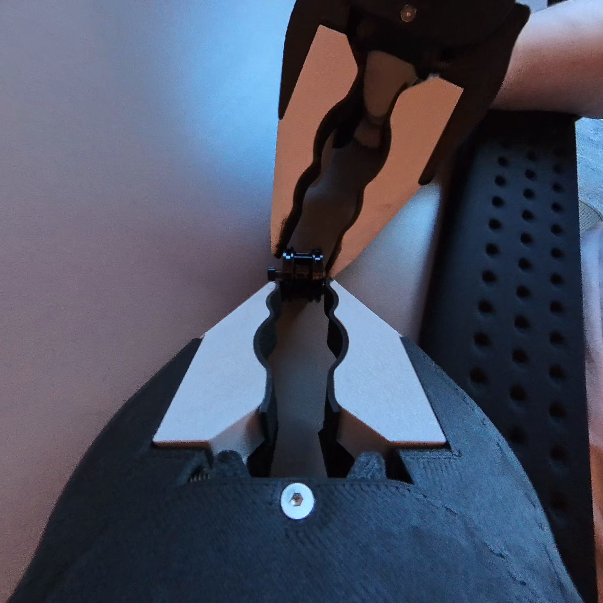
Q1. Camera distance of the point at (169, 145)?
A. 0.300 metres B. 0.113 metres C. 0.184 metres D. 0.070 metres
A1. C

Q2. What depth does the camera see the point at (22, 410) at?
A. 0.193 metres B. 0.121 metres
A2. B

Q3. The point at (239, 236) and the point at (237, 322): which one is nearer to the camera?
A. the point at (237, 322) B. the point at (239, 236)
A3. A

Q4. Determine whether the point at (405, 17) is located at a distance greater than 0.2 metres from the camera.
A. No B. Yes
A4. A

